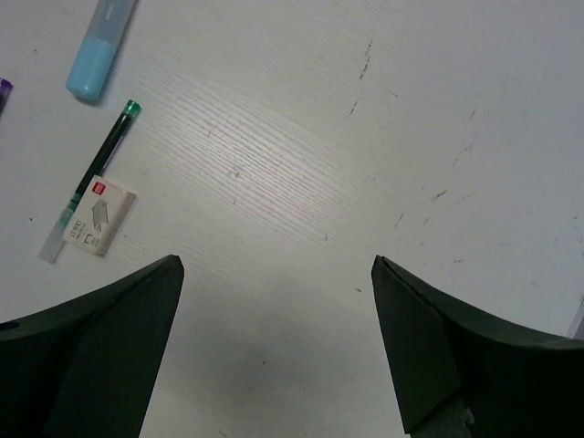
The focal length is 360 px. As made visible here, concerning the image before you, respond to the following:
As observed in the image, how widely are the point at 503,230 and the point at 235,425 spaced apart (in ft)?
0.941

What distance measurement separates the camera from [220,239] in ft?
0.966

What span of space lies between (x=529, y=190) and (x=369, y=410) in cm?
24.3

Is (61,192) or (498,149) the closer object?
(61,192)

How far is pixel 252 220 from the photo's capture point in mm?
297

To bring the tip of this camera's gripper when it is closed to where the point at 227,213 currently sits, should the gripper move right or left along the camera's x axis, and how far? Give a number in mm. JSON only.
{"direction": "left", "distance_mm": 47}

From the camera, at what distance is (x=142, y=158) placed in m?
0.290

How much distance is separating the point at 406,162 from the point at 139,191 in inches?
8.93

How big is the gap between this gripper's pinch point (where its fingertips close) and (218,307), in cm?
16.2

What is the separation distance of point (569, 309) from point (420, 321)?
0.320 m

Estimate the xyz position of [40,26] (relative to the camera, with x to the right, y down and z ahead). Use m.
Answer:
(-0.203, -0.160, 0.285)

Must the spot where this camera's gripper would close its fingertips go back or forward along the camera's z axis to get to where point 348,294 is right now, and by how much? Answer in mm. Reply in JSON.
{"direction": "forward", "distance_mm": 154}

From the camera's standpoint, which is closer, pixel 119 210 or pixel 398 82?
pixel 119 210

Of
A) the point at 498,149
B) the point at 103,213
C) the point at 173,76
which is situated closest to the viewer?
the point at 103,213

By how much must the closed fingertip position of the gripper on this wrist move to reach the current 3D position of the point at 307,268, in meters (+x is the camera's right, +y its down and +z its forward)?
(0.019, 0.021, 0.151)

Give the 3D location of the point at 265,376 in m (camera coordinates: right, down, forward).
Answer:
(-0.022, 0.126, 0.295)

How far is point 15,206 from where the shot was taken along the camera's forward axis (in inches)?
11.02

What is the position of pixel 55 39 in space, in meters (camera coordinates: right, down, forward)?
(-0.192, -0.150, 0.286)

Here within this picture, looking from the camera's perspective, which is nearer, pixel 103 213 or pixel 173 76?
pixel 103 213

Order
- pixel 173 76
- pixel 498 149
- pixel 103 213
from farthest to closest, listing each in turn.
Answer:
pixel 498 149 > pixel 173 76 > pixel 103 213

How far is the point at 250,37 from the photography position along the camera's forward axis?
0.989 feet

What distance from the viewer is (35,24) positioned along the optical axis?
28.5 cm

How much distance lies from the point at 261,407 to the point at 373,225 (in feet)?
0.586

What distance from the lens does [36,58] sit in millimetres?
285

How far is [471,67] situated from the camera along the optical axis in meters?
0.321

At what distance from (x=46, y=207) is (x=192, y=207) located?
4.50 inches

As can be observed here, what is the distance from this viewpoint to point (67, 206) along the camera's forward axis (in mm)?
281
